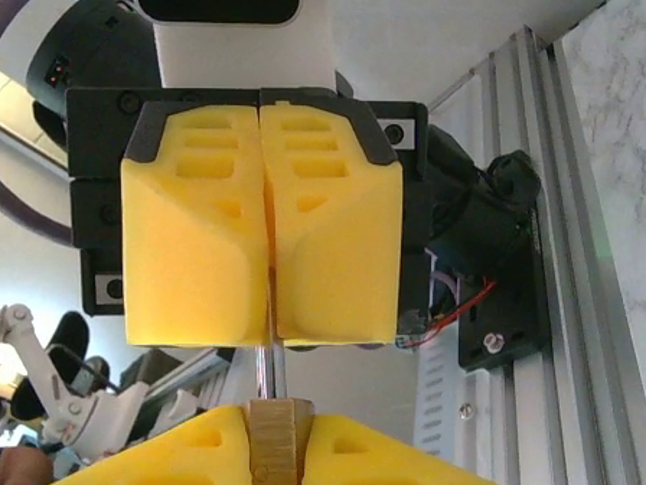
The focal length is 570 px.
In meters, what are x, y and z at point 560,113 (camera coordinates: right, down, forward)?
(0.208, -0.114, 0.513)

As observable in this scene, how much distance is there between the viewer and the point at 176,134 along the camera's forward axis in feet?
0.359

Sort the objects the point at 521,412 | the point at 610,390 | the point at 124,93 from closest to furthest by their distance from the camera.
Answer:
the point at 124,93
the point at 610,390
the point at 521,412

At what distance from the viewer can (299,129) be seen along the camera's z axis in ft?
0.394

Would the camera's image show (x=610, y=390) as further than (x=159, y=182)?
Yes

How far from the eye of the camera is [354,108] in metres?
0.129

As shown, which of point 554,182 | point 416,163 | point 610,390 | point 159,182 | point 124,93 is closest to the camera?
point 159,182

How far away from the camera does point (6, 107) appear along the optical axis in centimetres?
303.7

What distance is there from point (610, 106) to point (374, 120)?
39.7 centimetres

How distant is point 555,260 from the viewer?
0.413 metres

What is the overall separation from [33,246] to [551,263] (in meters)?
3.062

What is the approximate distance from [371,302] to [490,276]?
0.360 meters

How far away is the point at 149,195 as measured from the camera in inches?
3.57

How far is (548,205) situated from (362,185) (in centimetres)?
39.3

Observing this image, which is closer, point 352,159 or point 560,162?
point 352,159

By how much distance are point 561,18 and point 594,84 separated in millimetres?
181

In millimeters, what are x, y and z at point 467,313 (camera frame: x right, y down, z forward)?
(108, 53, 439)

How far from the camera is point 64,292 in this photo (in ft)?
9.739

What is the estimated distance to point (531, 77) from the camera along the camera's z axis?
57.6cm

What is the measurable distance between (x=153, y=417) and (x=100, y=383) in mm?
839

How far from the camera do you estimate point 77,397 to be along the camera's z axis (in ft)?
3.183

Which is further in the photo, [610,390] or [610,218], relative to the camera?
[610,218]

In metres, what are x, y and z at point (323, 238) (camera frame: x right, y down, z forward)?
(0.000, -0.001, 0.084)
